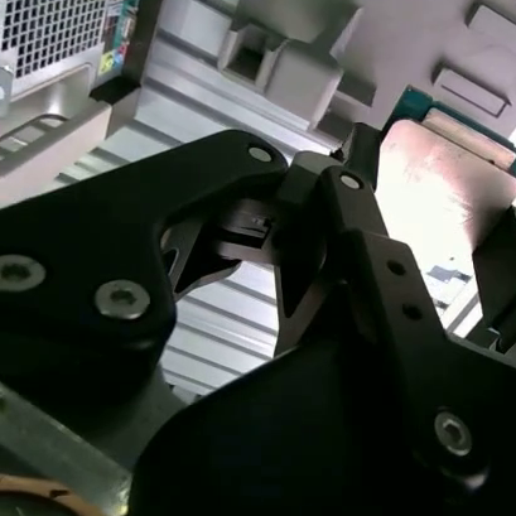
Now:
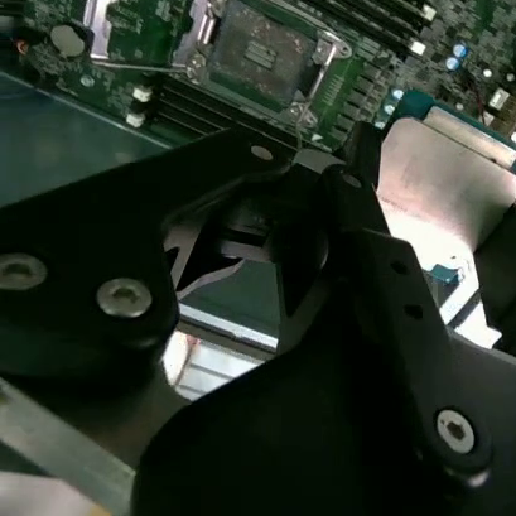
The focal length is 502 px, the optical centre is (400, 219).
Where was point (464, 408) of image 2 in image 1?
on the gripper
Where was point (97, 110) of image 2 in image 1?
out of view
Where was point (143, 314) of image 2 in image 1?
on the gripper
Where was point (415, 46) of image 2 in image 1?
out of view
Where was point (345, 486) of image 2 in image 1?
on the gripper
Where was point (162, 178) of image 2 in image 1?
on the gripper
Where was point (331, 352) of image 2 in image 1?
on the gripper
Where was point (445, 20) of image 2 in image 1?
out of view
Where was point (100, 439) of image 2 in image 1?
on the gripper
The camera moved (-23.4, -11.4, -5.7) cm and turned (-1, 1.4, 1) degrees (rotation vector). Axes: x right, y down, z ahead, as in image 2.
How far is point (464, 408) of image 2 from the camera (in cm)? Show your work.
Match in image 1: it moves with the camera, so can't triangulate
Depth ≈ 6.8 cm
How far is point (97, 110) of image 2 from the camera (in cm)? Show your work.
Match in image 1: out of view, so can't triangulate
Depth ≈ 35.1 cm
